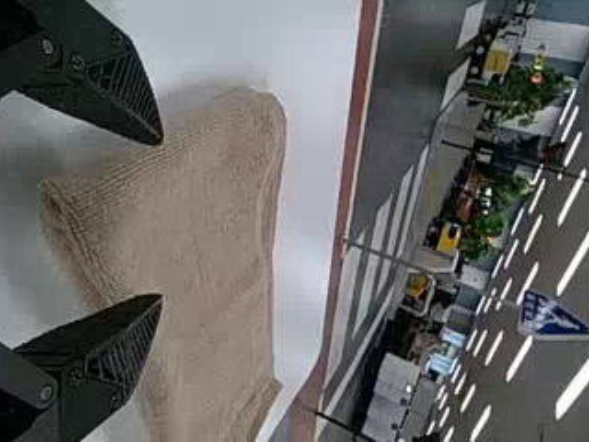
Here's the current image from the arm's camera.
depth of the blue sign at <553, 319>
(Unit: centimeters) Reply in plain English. Seen from the camera, the blue sign at <553, 319> lies at a depth of 284.9 centimeters.
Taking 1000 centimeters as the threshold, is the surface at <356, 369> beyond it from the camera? No.
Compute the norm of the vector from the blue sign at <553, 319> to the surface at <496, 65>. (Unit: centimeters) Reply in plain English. The straight-line distance between the blue sign at <553, 319> and the surface at <496, 65> is 626.2 centimeters.
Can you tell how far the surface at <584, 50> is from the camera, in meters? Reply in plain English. From the viewpoint of this photo, the surface at <584, 50> is 11.846 meters away.
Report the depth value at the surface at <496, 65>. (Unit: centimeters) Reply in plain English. The range from the camera to the surface at <496, 65> is 747.4 centimeters.
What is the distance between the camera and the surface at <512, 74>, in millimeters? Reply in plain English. From the viewpoint of this photo, the surface at <512, 74> is 8182 millimeters away.
